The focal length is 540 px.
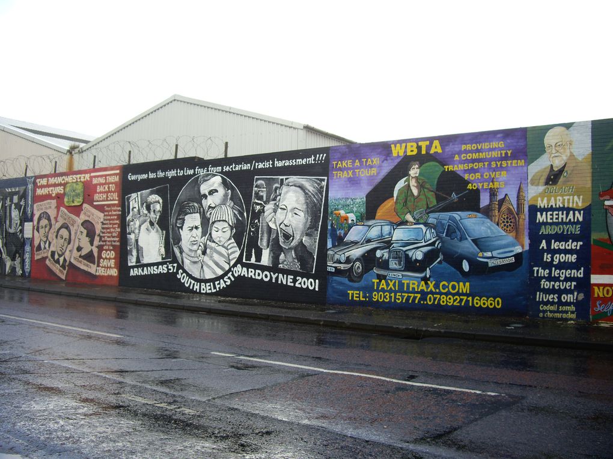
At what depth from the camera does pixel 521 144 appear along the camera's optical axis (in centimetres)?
1323

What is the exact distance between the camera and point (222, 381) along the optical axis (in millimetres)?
6898

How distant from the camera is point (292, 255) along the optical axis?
16719mm

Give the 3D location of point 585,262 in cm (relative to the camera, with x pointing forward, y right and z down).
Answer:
(1237, 637, 76)

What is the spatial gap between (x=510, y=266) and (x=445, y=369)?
598 cm

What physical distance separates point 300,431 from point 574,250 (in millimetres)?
9866

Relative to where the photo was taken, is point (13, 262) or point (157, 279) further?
point (13, 262)

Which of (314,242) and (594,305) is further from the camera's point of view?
(314,242)

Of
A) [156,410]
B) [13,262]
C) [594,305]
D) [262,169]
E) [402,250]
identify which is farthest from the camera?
[13,262]

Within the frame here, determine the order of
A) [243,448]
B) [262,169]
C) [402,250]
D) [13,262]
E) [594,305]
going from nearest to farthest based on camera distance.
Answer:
1. [243,448]
2. [594,305]
3. [402,250]
4. [262,169]
5. [13,262]

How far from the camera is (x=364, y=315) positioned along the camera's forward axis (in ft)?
45.3

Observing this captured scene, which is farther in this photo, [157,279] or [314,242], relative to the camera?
[157,279]

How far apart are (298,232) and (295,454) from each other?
12.3 meters

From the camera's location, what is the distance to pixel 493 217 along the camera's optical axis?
43.9ft

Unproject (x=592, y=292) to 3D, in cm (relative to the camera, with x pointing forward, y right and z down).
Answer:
(1226, 646, 143)

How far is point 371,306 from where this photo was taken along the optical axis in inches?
592

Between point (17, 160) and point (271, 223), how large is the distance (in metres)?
20.3

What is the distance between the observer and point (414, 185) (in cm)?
1456

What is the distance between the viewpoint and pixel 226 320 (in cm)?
1375

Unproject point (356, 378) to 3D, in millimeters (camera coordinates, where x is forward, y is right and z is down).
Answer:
(7281, 674, 1997)

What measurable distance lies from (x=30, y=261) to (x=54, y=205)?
10.3ft

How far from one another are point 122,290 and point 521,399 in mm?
16604

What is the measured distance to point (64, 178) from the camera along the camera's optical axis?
941 inches
